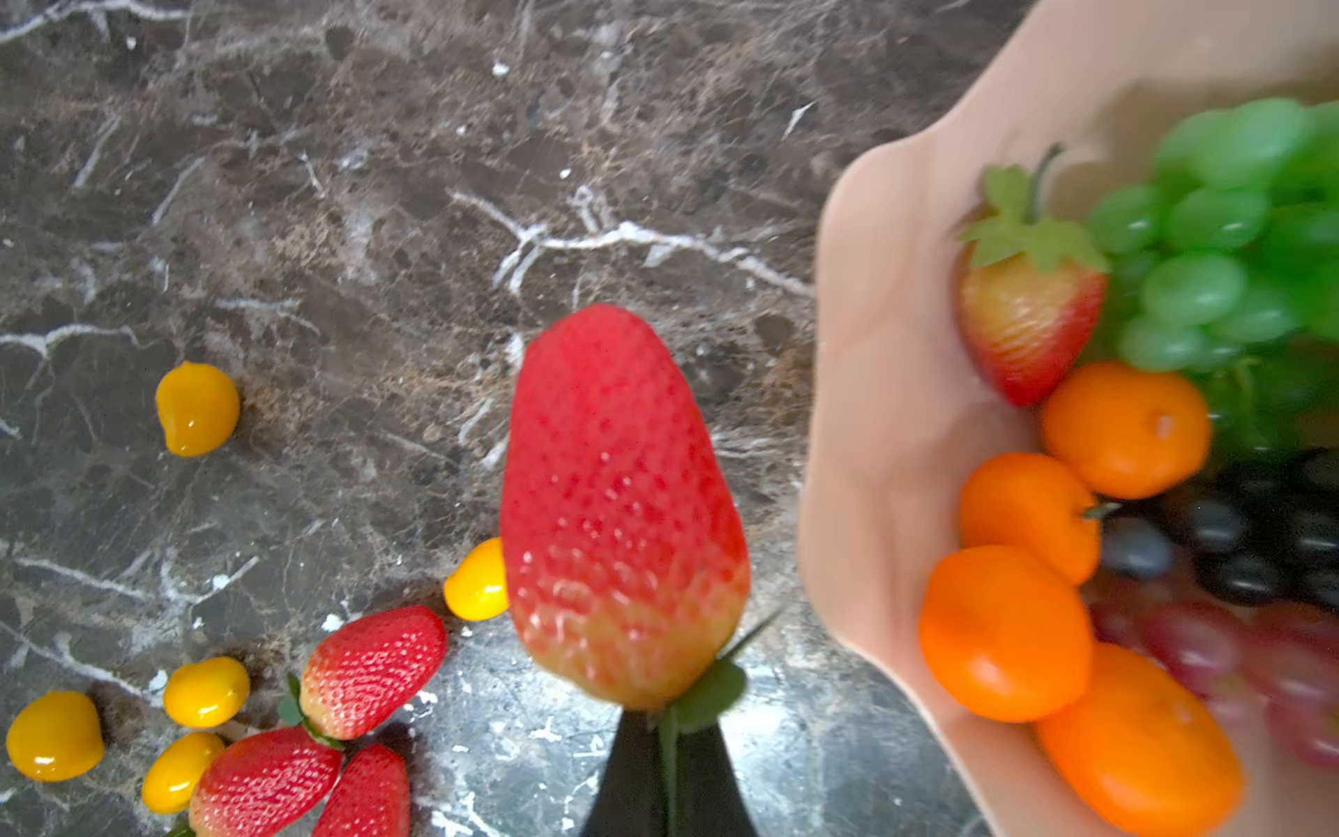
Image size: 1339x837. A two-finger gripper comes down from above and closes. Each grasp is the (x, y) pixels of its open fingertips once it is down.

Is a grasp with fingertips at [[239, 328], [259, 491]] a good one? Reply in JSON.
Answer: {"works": false, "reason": "slips"}

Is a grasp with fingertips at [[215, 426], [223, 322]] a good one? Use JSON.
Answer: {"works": false, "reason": "finger_hits_object"}

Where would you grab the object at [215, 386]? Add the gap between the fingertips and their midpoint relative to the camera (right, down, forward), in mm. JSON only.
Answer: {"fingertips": [[221, 492], [222, 328]], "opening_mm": 74, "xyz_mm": [-215, -3, 225]}

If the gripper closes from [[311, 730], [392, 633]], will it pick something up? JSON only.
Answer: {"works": false, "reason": "finger_hits_object"}

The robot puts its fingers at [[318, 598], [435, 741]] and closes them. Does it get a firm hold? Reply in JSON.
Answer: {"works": true}

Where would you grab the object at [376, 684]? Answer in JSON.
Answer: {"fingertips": [[341, 602], [421, 725]]}

